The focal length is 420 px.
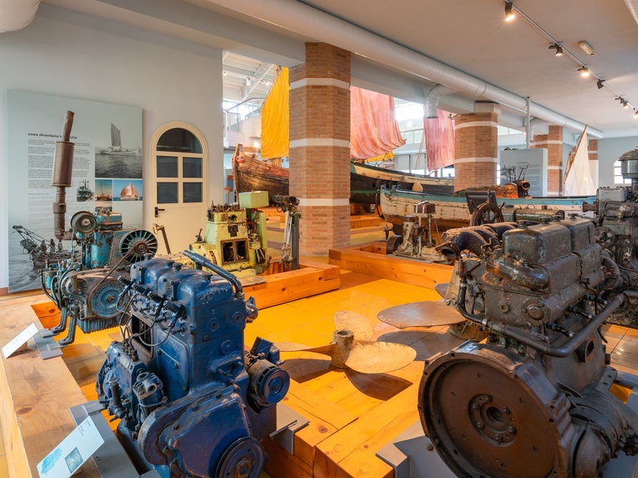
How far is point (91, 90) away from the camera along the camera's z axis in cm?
597

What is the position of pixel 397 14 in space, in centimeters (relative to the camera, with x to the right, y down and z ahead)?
(123, -351, 655)

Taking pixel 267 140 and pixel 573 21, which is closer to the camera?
pixel 573 21

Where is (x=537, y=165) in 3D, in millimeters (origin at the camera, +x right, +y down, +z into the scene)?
(6073, -2036, 11538)

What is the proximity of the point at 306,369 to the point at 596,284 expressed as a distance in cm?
202

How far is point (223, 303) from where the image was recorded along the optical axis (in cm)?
181

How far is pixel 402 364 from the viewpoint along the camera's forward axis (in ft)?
9.07

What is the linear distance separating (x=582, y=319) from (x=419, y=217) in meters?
5.02

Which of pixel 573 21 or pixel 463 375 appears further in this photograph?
pixel 573 21

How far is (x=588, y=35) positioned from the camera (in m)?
7.30

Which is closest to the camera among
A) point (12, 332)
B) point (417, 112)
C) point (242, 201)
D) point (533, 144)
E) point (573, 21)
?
point (12, 332)

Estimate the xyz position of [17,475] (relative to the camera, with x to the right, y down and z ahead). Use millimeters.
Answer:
(-1463, 1147, 2066)

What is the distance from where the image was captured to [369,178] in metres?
14.3

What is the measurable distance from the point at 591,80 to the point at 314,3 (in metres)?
7.96

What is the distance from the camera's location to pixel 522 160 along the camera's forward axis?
38.5 feet

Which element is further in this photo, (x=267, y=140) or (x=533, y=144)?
(x=533, y=144)

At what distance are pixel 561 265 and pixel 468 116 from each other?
1187cm

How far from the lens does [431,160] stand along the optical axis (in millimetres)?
16592

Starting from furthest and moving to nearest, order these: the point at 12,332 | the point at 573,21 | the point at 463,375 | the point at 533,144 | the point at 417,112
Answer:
the point at 417,112
the point at 533,144
the point at 573,21
the point at 12,332
the point at 463,375

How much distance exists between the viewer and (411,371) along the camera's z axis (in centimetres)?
318

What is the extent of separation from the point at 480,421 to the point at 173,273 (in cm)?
148

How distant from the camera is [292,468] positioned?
6.84 ft

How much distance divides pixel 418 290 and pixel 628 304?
248 centimetres
